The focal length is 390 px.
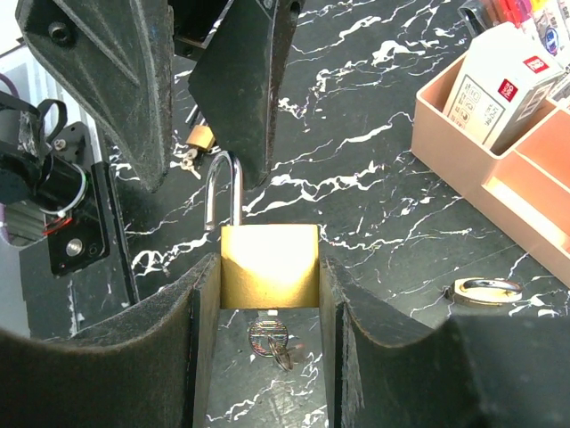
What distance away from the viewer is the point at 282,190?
1.333 feet

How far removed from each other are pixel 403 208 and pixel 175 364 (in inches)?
12.76

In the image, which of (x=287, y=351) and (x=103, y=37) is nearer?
(x=103, y=37)

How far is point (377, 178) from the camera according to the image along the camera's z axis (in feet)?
1.26

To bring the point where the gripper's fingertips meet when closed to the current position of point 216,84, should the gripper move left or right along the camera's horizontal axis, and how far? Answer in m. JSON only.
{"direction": "left", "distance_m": 0.026}

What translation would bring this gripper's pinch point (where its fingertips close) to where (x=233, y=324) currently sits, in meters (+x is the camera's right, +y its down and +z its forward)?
(-0.043, 0.086, 0.219)

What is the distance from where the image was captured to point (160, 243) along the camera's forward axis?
1.372 ft

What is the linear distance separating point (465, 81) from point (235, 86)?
0.20 meters

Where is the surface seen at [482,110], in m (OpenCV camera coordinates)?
(0.148, -0.078, 0.286)

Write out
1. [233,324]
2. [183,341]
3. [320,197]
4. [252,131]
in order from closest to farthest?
[183,341]
[252,131]
[233,324]
[320,197]

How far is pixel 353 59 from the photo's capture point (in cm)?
44.5

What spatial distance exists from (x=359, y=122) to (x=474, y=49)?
0.512ft

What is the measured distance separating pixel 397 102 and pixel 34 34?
0.35 metres

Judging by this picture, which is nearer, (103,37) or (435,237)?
(103,37)

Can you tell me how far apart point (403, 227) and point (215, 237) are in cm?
19.0

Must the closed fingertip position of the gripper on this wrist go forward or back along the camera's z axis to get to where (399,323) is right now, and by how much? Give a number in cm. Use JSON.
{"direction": "back", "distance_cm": 6.9}

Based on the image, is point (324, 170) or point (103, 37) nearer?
point (103, 37)

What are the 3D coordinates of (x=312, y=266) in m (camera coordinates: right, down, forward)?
(0.010, 0.019, 0.142)

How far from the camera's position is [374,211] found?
0.37 m

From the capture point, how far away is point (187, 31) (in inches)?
7.21

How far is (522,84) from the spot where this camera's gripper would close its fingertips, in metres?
0.21

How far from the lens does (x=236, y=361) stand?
35.4 cm

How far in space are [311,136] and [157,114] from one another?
30.5 cm

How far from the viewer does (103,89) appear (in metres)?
0.14

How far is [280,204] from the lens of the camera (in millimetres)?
401

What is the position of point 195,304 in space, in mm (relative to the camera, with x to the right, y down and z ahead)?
(-22, 23, 96)

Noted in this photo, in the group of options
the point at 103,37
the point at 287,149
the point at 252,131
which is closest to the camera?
the point at 103,37
